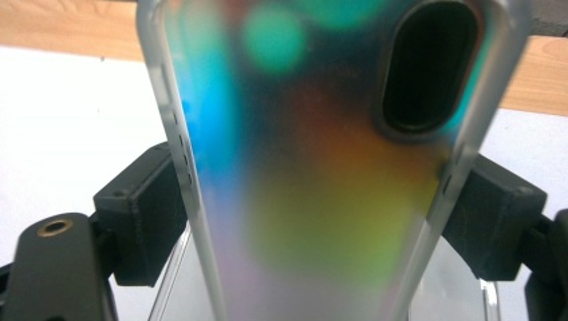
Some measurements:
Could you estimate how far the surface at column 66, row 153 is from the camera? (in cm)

Approx. 20.7 cm.

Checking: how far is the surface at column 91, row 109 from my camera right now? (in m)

Approx. 0.224 m.

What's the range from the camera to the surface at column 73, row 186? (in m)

Approx. 0.195 m.

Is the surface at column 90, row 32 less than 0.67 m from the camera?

Yes.

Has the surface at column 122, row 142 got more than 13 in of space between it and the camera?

No.

